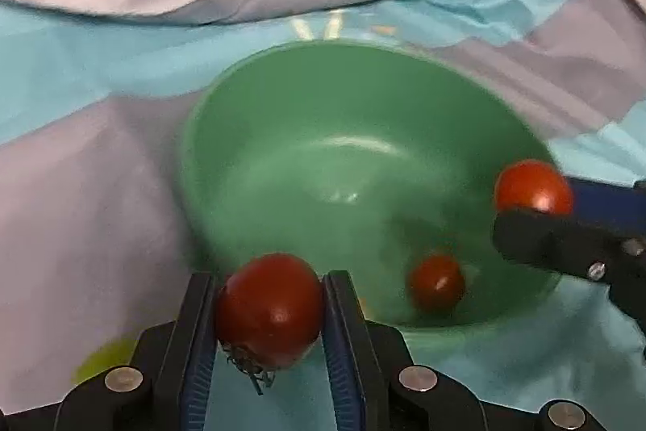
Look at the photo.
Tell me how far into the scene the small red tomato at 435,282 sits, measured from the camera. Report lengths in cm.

Around 25 cm.

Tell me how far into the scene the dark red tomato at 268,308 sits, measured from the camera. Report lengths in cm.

Around 11 cm.

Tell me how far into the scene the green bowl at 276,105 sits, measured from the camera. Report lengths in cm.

Around 31 cm.

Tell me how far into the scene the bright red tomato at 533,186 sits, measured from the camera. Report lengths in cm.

Around 15 cm.

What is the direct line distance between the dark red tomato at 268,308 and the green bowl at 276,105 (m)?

I'd say 0.22 m.

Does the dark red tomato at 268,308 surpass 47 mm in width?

nope

